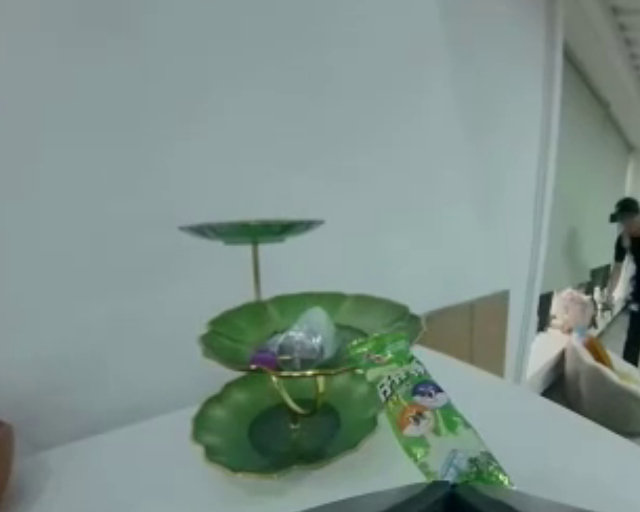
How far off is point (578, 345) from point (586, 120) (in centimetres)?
195.4

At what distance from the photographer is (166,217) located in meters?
0.600

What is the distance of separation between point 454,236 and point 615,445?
32.92 inches

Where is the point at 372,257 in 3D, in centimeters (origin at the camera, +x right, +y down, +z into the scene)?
(13.5, 0.1, 84.4)

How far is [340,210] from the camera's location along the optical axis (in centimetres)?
78.2

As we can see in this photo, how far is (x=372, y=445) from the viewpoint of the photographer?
0.354 m

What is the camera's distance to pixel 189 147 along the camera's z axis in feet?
1.988

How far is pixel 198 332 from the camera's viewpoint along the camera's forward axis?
25.17 inches

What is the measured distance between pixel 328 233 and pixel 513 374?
4.511 ft

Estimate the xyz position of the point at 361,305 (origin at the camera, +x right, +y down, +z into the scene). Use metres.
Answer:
(0.047, 0.057, 0.370)

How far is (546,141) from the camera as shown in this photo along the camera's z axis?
126.9cm

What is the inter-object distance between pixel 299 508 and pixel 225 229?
0.295m

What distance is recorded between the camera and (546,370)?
170.0 cm

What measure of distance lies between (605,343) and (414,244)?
348.5cm

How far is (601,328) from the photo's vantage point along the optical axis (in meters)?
2.629

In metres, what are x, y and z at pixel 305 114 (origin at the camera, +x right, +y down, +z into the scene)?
(-0.043, -0.302, 0.706)

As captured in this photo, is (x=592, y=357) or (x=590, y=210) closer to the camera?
(x=592, y=357)

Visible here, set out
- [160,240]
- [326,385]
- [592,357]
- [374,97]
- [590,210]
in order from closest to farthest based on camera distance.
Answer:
[326,385] → [160,240] → [374,97] → [592,357] → [590,210]

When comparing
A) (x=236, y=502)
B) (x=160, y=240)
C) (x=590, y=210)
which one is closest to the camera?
(x=236, y=502)

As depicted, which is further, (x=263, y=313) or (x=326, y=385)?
(x=326, y=385)

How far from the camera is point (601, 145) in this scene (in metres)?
2.313

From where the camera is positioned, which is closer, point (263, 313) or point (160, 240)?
point (263, 313)

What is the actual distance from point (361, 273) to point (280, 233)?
1.603 feet
